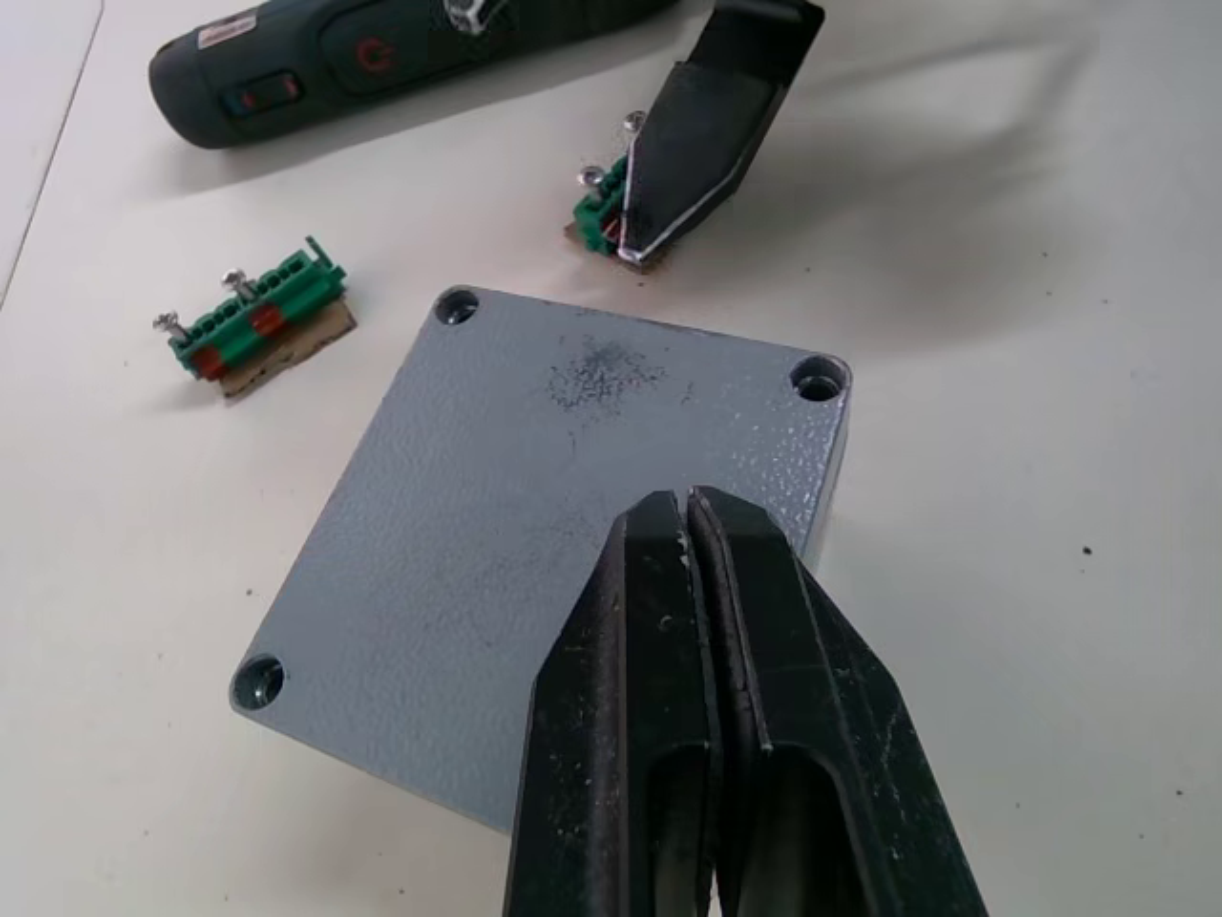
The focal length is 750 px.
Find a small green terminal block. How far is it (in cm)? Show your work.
Location: (273, 304)
Edges: (178, 357), (328, 259)
Apparent span = √((328 − 178)² + (357 − 259)²) = 179 px
Real span ≈ 4.7 cm
Depth = focal length × real span / apparent span = 750 × 4.7 / 179 = 19.7 cm
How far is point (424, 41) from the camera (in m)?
0.225
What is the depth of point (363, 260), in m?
0.226
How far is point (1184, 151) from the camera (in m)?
0.181
